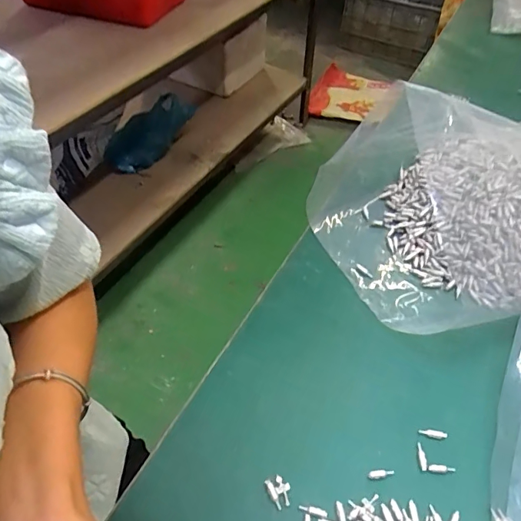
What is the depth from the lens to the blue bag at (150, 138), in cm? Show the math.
Edges: (112, 168), (185, 102)
Real size across the line of sight ~ 29.8 cm
Size in pixels = sqrt((185 - 112)**2 + (168 - 102)**2) = 98 px
Focal length ~ 450 px
Distance from the camera = focal length * real size / size in pixels = 450 * 29.8 / 98 = 136.8 cm
